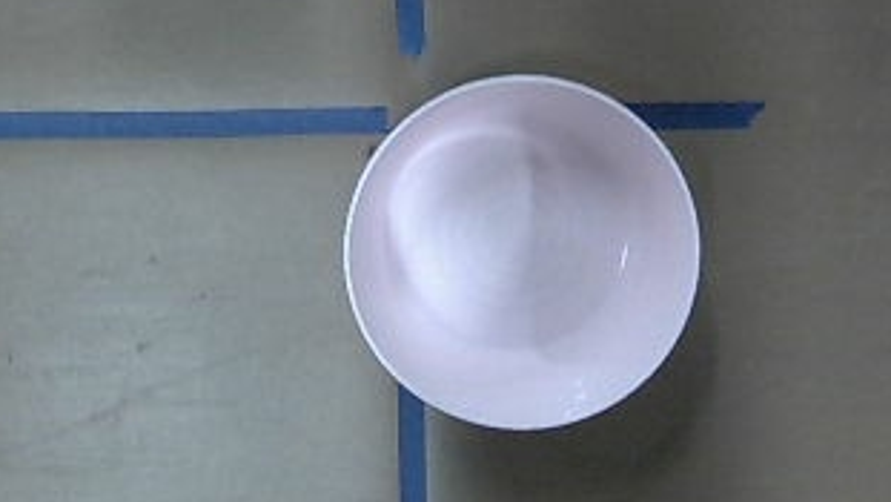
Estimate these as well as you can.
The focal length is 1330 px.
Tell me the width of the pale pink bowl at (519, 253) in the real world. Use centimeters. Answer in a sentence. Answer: The width across the pale pink bowl at (519, 253) works out to 12.0 cm.
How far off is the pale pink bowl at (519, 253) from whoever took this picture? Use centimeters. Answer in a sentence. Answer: Measured from the camera, the pale pink bowl at (519, 253) is 48.4 cm away.
